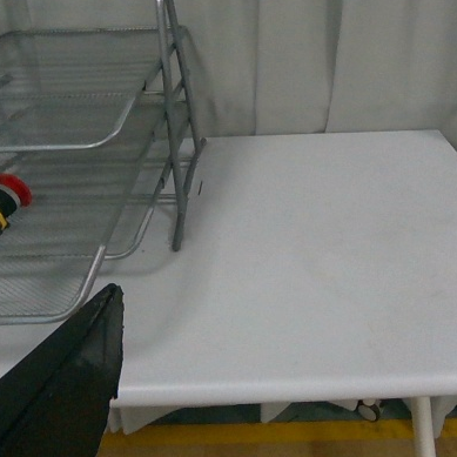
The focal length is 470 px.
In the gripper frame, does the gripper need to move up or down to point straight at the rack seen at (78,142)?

down

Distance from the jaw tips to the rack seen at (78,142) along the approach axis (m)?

about 0.278 meters

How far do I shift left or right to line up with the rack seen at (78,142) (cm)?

left: 16.0 centimeters

